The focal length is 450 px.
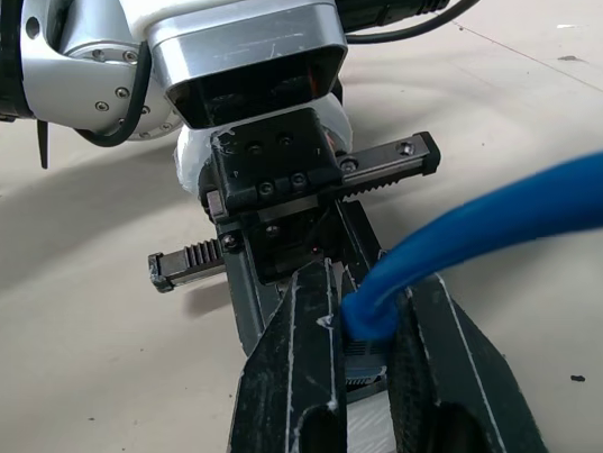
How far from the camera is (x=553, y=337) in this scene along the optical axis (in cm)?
12.9

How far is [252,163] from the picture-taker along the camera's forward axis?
4.87 inches

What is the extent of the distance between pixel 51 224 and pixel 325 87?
0.16 meters

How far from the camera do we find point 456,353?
0.06 metres

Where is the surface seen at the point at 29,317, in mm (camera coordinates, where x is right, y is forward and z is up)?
(-105, 173, -35)

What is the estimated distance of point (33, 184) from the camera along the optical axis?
0.24 meters

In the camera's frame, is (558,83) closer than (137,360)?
No

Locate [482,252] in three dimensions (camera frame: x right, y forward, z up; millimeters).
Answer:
(20, 48, -3)

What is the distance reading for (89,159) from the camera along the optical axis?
24.6 cm

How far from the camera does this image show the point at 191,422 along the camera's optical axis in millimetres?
132

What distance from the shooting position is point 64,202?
0.729ft

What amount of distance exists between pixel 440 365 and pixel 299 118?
0.09 meters

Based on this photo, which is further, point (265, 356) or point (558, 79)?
point (558, 79)

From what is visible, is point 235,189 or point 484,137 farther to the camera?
point 484,137

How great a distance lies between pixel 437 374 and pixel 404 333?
0.033 ft

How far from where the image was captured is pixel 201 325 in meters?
0.15

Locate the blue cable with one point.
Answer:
[522, 216]

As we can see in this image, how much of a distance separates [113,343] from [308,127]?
0.332 ft
